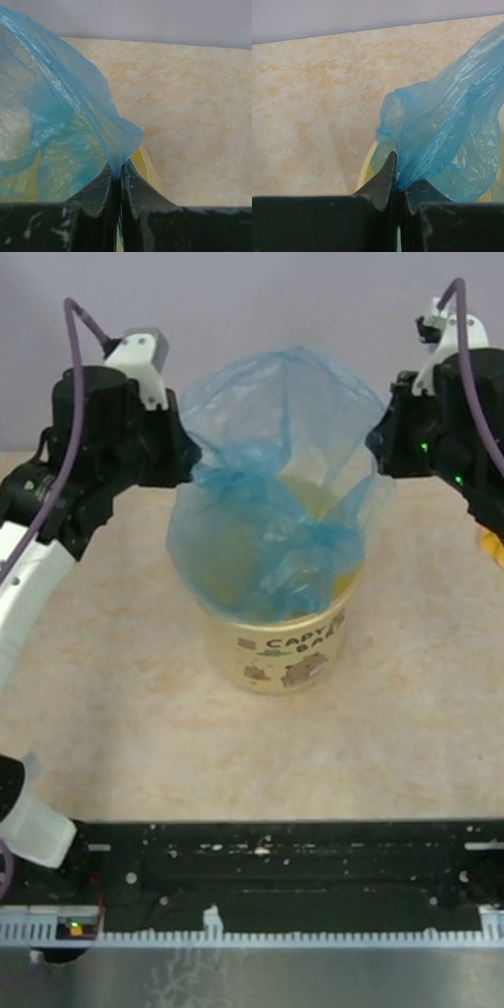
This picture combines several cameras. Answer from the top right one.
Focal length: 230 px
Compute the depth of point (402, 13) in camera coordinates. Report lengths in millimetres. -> Maybe 573 mm.
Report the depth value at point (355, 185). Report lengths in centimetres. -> Roughly 47.7 cm.
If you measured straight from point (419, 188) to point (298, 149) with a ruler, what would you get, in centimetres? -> That's roughly 43.3 cm.
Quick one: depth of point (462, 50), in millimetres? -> Roughly 623 mm from the viewpoint.
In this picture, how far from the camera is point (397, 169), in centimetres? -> Its depth is about 10.7 cm.
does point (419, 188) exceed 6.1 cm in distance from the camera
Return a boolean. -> true
